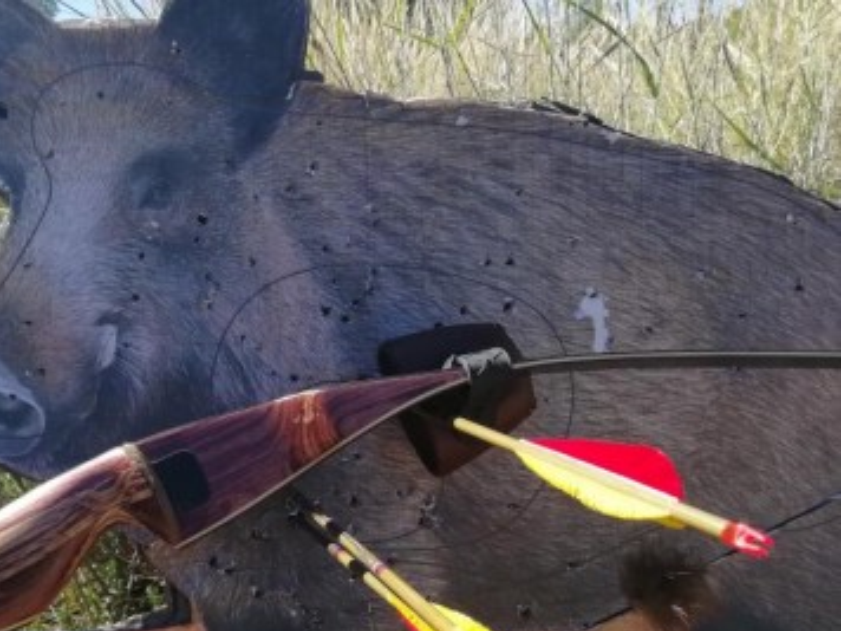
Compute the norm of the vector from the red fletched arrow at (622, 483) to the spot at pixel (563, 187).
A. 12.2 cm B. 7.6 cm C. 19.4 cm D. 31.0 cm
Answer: D. 31.0 cm
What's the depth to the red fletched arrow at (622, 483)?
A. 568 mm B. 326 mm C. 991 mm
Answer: C. 991 mm
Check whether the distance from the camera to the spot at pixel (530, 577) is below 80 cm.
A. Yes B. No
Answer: B. No
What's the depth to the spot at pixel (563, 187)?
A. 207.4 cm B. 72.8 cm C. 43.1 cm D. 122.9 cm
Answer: D. 122.9 cm
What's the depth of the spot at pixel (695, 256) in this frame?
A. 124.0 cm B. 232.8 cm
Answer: A. 124.0 cm
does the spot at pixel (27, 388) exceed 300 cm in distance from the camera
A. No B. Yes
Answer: A. No
